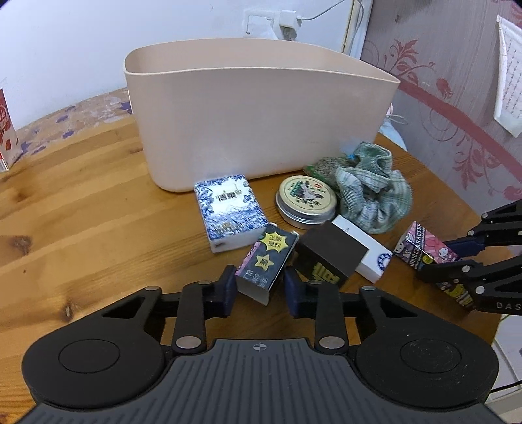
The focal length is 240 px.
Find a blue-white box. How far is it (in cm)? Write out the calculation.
Position in the image: (234, 219)
Edge pixels: (203, 219), (258, 204)
Apparent size = sqrt((258 - 203)^2 + (219 - 204)^2) = 57 px
Real size: about 4.6 cm
Distance = focal length * real size / apparent size = 240 * 4.6 / 57 = 19.4 cm
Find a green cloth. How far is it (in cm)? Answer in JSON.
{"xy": [374, 195], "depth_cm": 20.2}
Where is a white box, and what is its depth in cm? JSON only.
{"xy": [377, 256], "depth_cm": 17.9}
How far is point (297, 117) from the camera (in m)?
0.195
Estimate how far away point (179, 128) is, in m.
0.165
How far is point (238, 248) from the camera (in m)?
0.191
